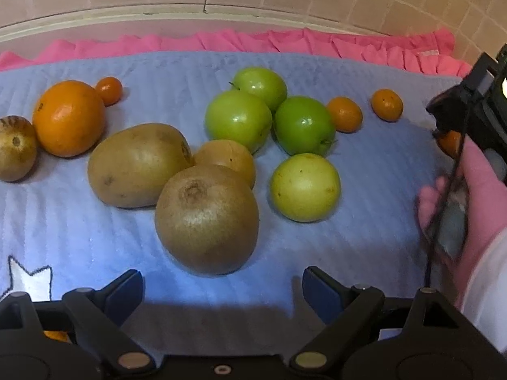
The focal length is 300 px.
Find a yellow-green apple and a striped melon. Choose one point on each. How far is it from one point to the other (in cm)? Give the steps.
Yellow-green apple: pixel (305, 187), depth ≈ 18.8 cm
Striped melon: pixel (10, 148), depth ≈ 16.1 cm
Difference across the image ≈ 19.3 cm
Depth difference = 18.8 − 16.1 = 2.7 cm
Distance = √(difference across the image² + depth difference²) = √(19.3² + 2.7²) = 19.5 cm
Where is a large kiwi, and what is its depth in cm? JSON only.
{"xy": [207, 219], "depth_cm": 13.8}
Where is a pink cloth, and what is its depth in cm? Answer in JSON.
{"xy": [262, 42], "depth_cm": 34.7}
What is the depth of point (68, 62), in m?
0.264
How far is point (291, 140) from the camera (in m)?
0.228
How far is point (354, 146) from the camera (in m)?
0.266
